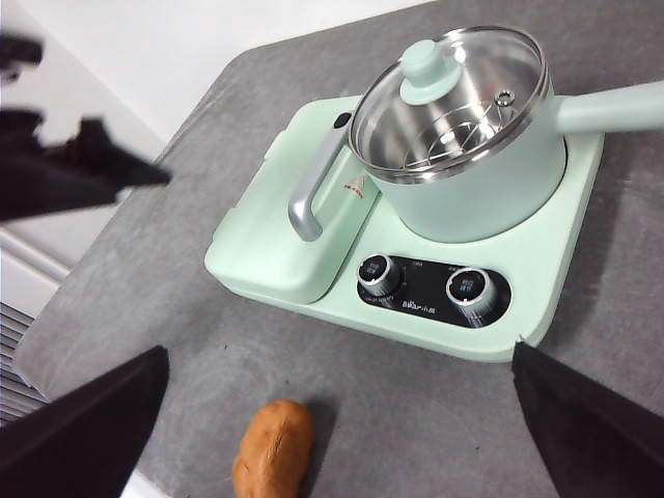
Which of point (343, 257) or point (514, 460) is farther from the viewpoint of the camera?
point (343, 257)

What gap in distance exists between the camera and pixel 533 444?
0.329 meters

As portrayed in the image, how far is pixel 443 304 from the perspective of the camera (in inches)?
14.27

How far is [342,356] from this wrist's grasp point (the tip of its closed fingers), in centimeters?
33.8

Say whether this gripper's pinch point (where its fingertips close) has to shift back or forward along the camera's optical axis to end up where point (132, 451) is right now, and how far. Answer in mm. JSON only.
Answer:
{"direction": "back", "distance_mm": 18}

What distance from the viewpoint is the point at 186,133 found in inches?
37.87

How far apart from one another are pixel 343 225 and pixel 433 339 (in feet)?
0.459

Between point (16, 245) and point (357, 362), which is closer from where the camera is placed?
point (357, 362)

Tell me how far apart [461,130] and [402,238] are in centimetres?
11.3

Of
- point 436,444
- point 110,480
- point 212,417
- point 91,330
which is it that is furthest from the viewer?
point 91,330

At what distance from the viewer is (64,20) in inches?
50.90

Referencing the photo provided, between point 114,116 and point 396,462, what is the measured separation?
59.95 inches

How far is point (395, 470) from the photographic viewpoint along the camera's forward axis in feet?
1.204

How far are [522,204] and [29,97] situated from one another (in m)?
1.478

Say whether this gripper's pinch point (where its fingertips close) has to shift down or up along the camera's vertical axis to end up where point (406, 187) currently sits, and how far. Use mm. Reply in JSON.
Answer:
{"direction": "up", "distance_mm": 75}

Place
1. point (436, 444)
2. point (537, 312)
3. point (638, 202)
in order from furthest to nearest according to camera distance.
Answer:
point (638, 202)
point (436, 444)
point (537, 312)

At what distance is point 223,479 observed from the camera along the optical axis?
17.41 inches

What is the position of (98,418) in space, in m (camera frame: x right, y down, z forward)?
(-0.048, 0.034, 0.092)

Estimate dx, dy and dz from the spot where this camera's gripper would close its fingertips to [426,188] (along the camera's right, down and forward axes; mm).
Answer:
(63, -73, 220)

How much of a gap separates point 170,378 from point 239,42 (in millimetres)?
805

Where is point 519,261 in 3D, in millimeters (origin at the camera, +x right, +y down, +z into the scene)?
(135, 11, 354)

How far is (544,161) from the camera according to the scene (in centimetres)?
34.6

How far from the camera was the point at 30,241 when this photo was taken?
1.413 meters

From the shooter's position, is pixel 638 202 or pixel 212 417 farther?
pixel 212 417

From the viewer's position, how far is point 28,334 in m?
0.806

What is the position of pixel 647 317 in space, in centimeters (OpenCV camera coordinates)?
(22.1, 5.1, 33.8)

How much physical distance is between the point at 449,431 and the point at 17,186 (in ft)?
1.110
